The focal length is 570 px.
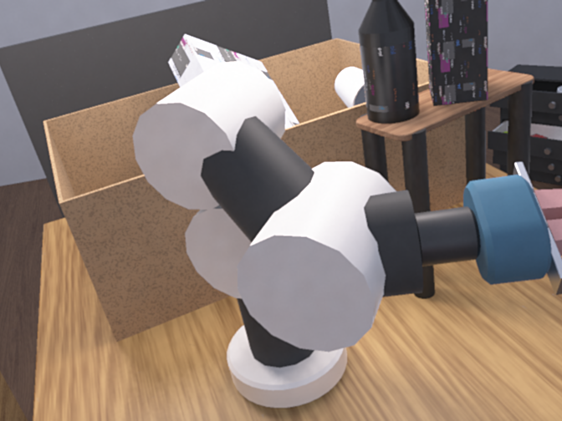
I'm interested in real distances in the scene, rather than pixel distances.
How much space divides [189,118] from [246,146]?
54 mm

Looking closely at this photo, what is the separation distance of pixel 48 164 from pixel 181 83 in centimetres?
67.7

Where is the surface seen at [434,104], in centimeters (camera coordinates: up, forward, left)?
(13.0, 69.4, -18.9)

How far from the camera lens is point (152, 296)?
0.78 m

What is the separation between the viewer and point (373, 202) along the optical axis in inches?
17.05

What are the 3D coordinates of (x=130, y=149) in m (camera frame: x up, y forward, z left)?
(0.118, 1.090, 0.290)

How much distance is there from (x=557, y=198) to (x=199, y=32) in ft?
3.88

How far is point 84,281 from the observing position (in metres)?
0.94

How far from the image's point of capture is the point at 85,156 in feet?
3.48

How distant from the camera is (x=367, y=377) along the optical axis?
646 mm

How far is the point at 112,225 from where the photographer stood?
0.71m

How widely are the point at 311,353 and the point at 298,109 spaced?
67.4 cm

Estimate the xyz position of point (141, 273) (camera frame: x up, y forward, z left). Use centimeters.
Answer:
(-8.4, 75.7, 18.6)

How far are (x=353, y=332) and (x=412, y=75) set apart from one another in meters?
0.35

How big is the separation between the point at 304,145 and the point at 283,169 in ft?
1.07

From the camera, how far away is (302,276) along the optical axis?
1.327ft

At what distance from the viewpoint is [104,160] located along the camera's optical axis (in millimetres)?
1079

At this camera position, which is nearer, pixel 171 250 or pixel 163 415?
pixel 163 415

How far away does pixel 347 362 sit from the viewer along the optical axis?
67.2 centimetres

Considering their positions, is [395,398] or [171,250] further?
[171,250]
